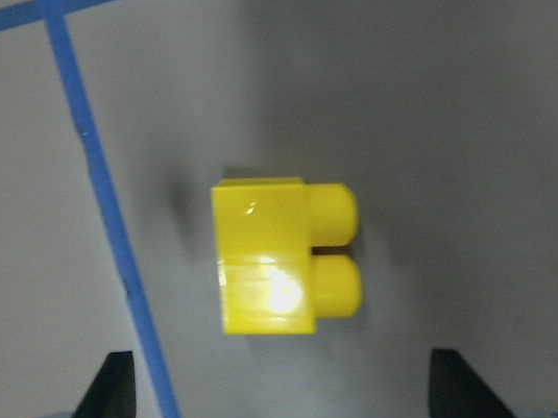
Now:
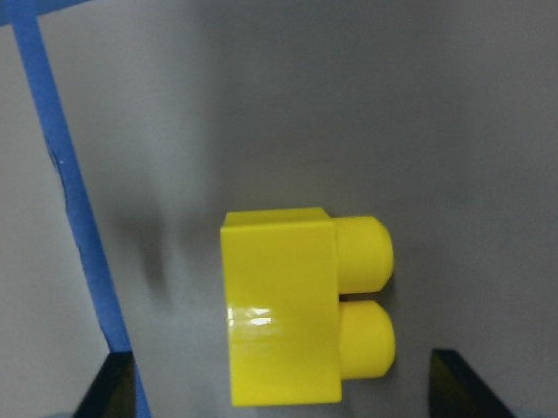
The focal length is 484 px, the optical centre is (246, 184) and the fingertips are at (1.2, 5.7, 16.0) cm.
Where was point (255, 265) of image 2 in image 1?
[240, 220]
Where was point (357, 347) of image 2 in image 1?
[328, 292]
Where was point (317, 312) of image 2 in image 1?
[291, 261]
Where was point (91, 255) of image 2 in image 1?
[110, 212]
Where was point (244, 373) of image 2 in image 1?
[233, 308]
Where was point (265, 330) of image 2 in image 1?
[249, 274]
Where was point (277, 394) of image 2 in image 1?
[261, 326]
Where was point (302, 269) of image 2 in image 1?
[280, 225]
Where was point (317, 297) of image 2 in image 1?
[291, 249]
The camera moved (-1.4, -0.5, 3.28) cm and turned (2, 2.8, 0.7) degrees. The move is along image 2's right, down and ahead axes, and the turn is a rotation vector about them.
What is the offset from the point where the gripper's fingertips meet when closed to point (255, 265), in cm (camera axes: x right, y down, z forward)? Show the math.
In image 1: (240, 220)
Lens distortion: small
Without the rotation = (240, 220) rotated by (-2, -2.8, -0.7) degrees = (217, 237)
Shift in x = 217 - 255 = -38 px
Pixels from centre = 217 - 246 = -29 px
Depth = (focal length * move right - pixels from centre * move ahead) / shift = (484 * (-1.4) - (-29) * 3.28) / (-38) = (-677.6 - (-95.12)) / (-38) = -582.48 / (-38) = 15.3 cm
Right of the camera = (x - centre x) * depth / focal length = (255 - 246) * 15.3 / 484 = 0.3 cm
Down from the camera = (y - centre y) * depth / focal length = (265 - 184) * 15.3 / 484 = 2.6 cm
From the fingertips = (right, down, depth) - fingertips = (0.3, 2.6, 15.3) - (1.2, 5.7, 16.0) = (-0.9, -3.1, -0.7) cm
Would the fingertips close on that exact spot? no
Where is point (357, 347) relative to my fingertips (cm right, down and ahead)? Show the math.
In image 1: (328, 292)
Lens distortion: small
Without the rotation = (328, 292) rotated by (-2, -2.8, -0.7) degrees = (306, 308)
Shift in x = 306 - 357 = -51 px
Pixels from centre = 306 - 246 = 60 px
Depth = (focal length * move right - pixels from centre * move ahead) / shift = (484 * (-1.4) - 60 * 3.28) / (-51) = (-677.6 - 196.8) / (-51) = -874.4 / (-51) = 17.1 cm
Right of the camera = (x - centre x) * depth / focal length = (357 - 246) * 17.1 / 484 = 3.9 cm
Down from the camera = (y - centre y) * depth / focal length = (347 - 184) * 17.1 / 484 = 5.8 cm
From the fingertips = (right, down, depth) - fingertips = (3.9, 5.8, 17.1) - (1.2, 5.7, 16.0) = (2.7, 0.1, 1.1) cm
Would the fingertips close on that exact spot? maybe
